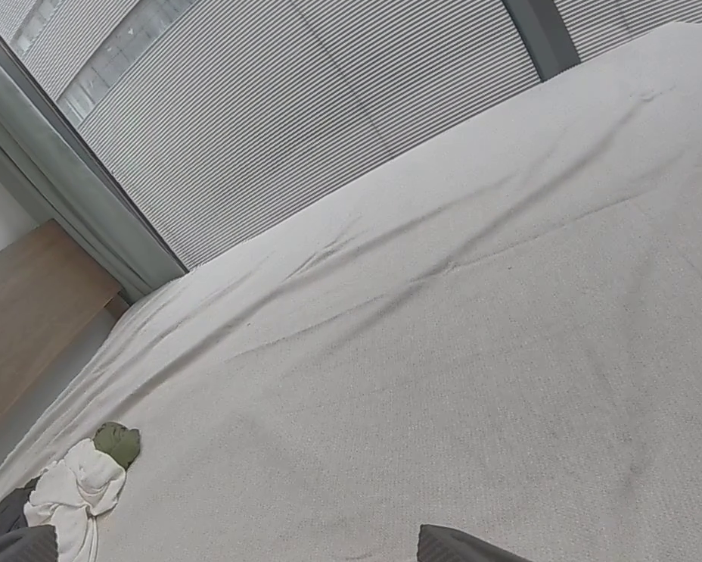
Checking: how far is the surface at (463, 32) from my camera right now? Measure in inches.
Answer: 41.1
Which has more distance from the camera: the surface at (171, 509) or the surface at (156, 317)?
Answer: surface at (156, 317)
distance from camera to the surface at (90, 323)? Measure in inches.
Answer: 46.9
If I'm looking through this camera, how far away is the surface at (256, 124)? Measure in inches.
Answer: 46.6
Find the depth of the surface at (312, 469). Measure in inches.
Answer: 12.1
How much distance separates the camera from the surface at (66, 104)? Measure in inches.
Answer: 44.4
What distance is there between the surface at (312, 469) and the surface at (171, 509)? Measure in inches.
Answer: 6.8
